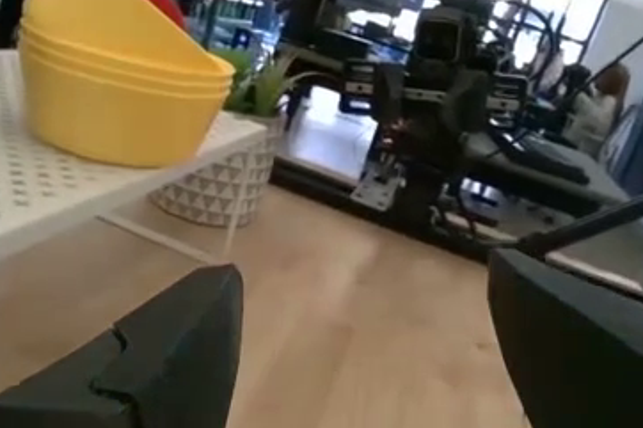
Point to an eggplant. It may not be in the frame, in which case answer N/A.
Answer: N/A
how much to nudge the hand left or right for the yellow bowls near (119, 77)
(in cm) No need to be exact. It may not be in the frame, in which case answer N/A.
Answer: Left: 10 centimeters.
